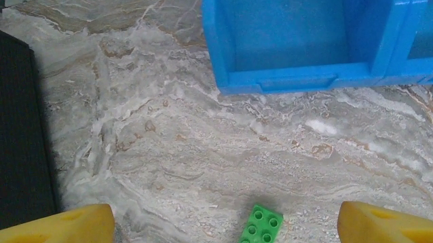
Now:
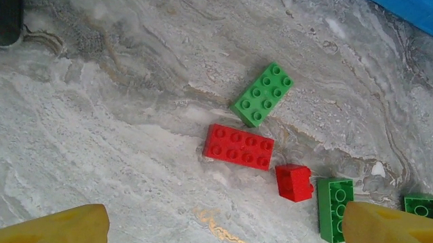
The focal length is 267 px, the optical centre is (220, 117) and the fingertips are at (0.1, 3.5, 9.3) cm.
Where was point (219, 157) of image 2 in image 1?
out of view
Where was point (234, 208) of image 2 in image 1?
out of view
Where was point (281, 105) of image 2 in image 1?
[285, 237]
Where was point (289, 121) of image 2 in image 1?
out of view
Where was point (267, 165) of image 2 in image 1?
out of view
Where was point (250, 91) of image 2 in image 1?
out of view
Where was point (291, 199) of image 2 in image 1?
out of view
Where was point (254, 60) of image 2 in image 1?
[242, 200]
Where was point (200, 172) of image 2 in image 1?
out of view
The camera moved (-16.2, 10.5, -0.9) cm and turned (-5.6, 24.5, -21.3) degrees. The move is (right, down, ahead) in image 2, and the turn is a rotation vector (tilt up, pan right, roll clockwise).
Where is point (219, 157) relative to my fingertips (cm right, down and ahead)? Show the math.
In image 1: out of view, so can't triangulate
Estimated depth ≈ 24.9 cm
Right of the camera = (x - centre x) * depth / focal length = (219 - 220) * 24.9 / 267 = -0.1 cm
Down from the camera = (y - centre y) * depth / focal length = (157 - 117) * 24.9 / 267 = 3.7 cm
From the fingertips = (right, down, depth) - fingertips = (-0.1, 3.7, 24.9) - (0.1, 3.5, 9.3) = (-0.2, 0.2, 15.6) cm
Between the fingers? no
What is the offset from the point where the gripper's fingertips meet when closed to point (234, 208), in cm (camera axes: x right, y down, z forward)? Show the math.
In image 1: out of view, so can't triangulate
Estimated depth ≈ 26.8 cm
Right of the camera = (x - centre x) * depth / focal length = (234 - 220) * 26.8 / 267 = 1.4 cm
Down from the camera = (y - centre y) * depth / focal length = (208 - 117) * 26.8 / 267 = 9.1 cm
From the fingertips = (right, down, depth) - fingertips = (1.4, 9.1, 26.8) - (0.1, 3.5, 9.3) = (1.3, 5.6, 17.5) cm
Between the fingers? no
